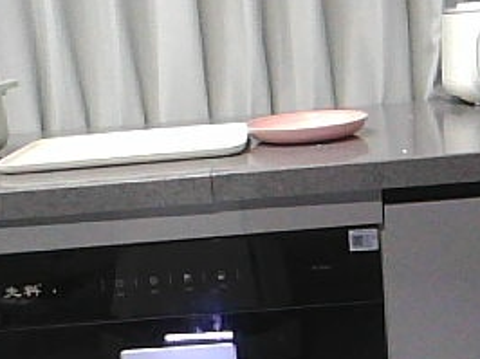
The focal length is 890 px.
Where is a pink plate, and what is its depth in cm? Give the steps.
Pixel: (316, 125)
Edges: (250, 131), (363, 122)
Span in pixels = √((363 - 250)² + (131 - 122)²) = 113 px
Physical span ≈ 17.3 cm
Distance = focal length × physical span / span in pixels = 890 × 17.3 / 113 = 136.3 cm
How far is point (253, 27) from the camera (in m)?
1.737
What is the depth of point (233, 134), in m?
1.433
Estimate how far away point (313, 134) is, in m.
1.334
